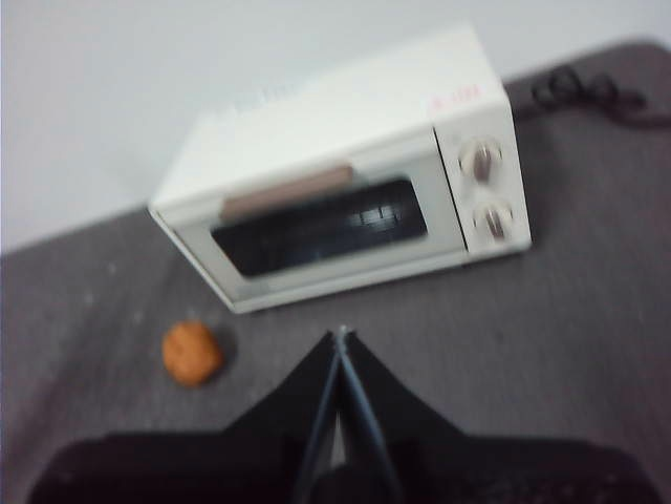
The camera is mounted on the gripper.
With pixel rows counted downward from the top edge, which has the smaller row number, the oven at x=346, y=173 or the potato at x=192, y=351?
the oven

Counting the oven at x=346, y=173 and the potato at x=192, y=351, how many lie further left in the image than the potato at x=192, y=351: none or one?
none

Listing them right to left as the camera sees them, which should I name first, the potato at x=192, y=351 or the oven at x=346, y=173?
the oven

